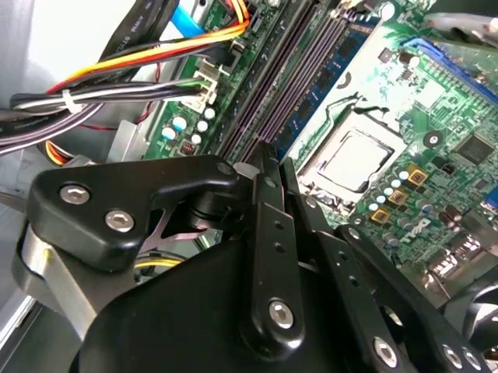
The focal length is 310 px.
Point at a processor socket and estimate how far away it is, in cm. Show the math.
Location: (360, 148)
Endpoints: (326, 190), (381, 122)
Apparent size = sqrt((381 - 326)^2 + (190 - 122)^2) = 87 px
Actual size ≈ 5.5 cm
Depth = focal length * actual size / apparent size = 310 * 5.5 / 87 = 19.6 cm
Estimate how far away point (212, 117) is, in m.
0.174
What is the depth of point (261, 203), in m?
0.103
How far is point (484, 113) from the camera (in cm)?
18.6
